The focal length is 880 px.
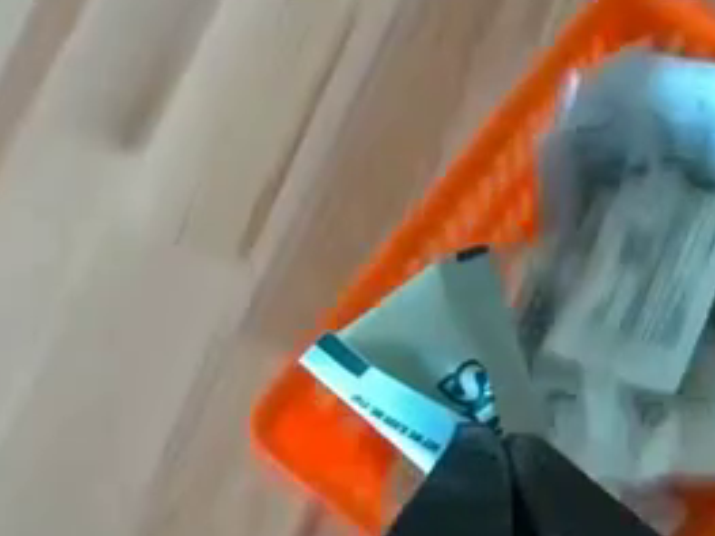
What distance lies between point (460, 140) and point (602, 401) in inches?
4.43

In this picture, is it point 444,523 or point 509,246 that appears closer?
point 444,523

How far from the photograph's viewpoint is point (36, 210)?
0.297 m

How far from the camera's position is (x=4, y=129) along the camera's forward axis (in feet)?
1.019

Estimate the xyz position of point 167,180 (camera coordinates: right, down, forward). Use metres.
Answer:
(-0.061, -0.028, 0.295)

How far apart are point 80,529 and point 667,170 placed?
190 mm

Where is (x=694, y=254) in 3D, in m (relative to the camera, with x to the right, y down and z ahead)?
(0.084, -0.003, 0.213)

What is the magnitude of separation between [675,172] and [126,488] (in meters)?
0.176

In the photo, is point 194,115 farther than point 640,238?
Yes

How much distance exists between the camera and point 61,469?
26.1cm

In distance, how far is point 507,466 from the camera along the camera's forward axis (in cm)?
9.2

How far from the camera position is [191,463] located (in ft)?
0.842

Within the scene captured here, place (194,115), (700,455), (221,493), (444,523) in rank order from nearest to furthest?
(444,523) < (700,455) < (221,493) < (194,115)

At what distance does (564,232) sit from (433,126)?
0.270 feet

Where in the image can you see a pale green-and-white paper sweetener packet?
[422,352]

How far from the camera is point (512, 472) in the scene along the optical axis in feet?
0.296

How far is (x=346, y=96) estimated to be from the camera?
29.8 cm

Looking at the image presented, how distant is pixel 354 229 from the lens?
0.915 ft

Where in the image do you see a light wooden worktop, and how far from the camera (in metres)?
(14, 183), 0.302 metres
